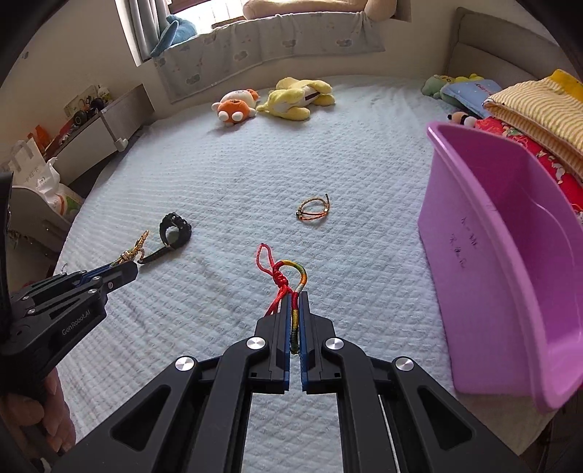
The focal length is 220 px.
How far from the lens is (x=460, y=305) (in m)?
0.20

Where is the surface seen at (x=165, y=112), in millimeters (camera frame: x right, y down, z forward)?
(-692, -741, 909)

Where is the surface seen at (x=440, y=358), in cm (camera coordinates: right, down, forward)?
(19.8, 14.8, 22.6)

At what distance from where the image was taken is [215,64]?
767 mm

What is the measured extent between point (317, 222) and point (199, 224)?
23.2 centimetres

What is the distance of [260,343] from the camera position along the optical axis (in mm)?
79

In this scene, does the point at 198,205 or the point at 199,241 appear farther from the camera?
the point at 198,205

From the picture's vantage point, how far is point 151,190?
1.713ft

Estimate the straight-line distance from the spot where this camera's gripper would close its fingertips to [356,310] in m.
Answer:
0.19

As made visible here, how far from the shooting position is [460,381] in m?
0.18

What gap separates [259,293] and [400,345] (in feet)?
0.70

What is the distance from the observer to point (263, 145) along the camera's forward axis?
551mm

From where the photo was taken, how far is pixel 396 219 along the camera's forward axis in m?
0.37

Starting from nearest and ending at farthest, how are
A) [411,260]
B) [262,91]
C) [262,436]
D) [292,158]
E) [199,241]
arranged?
[262,436]
[411,260]
[199,241]
[292,158]
[262,91]

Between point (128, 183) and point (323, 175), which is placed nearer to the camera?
point (323, 175)

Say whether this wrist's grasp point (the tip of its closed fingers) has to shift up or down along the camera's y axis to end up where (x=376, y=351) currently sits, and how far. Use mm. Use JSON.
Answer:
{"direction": "down", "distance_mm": 97}

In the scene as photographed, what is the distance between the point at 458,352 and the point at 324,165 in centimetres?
43.5

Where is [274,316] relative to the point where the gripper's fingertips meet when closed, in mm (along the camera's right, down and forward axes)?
(-10, -5, -29)

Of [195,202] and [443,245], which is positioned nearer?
[443,245]

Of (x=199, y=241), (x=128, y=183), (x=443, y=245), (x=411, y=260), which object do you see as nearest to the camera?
(x=443, y=245)

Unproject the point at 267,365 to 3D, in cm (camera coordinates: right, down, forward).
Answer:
(-0.9, 4.3, 7.3)

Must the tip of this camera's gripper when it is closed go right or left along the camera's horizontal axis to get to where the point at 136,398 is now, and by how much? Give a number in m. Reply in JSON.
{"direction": "left", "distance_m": 0.050}

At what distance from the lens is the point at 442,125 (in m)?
0.22

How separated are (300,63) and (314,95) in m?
0.44

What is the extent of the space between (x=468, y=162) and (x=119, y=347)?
67.2cm

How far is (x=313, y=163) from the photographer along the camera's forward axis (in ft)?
1.57

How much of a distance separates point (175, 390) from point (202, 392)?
0.01 meters
